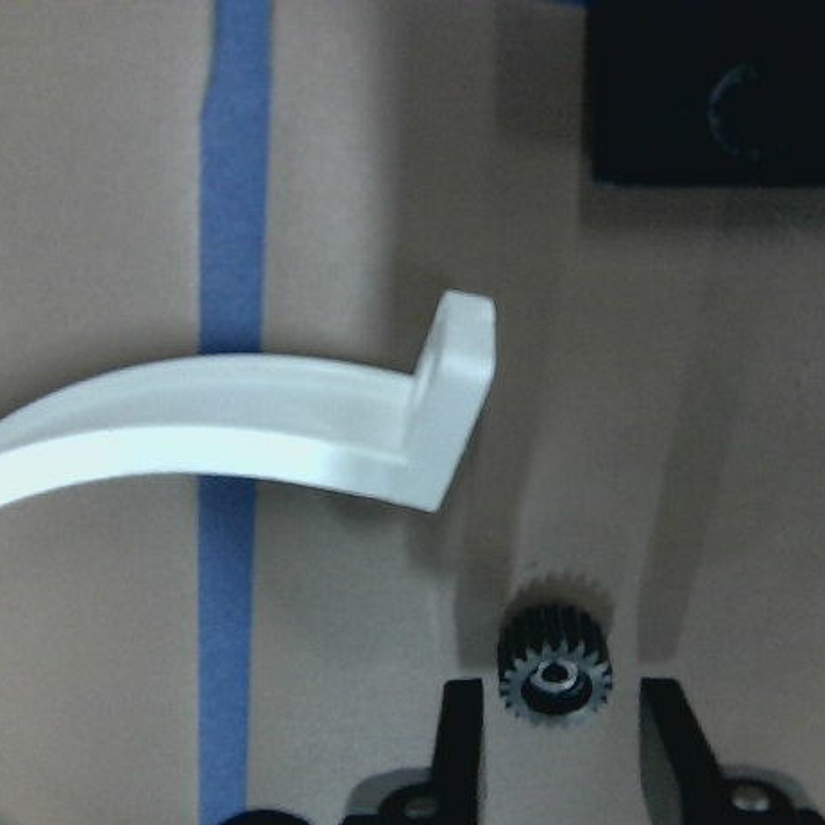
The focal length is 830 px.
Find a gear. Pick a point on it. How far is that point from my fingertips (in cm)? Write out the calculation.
Where the fingertips would meet: pixel (561, 730), depth ~ 16.0 cm
Gear: pixel (553, 661), depth ~ 15.5 cm
Ahead = object depth - fingertip depth = 15.5 - 16.0 = -0.5 cm
Right of the fingertips ~ -0.2 cm
Down from the fingertips ~ -1.5 cm
Total distance = sqrt(ahead**2 + right**2 + down**2) = sqrt((-0.5)**2 + (-0.2)**2 + (-1.5)**2) = 1.6 cm
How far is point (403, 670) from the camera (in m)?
0.17
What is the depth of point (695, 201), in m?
0.13
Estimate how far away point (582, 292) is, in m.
0.13
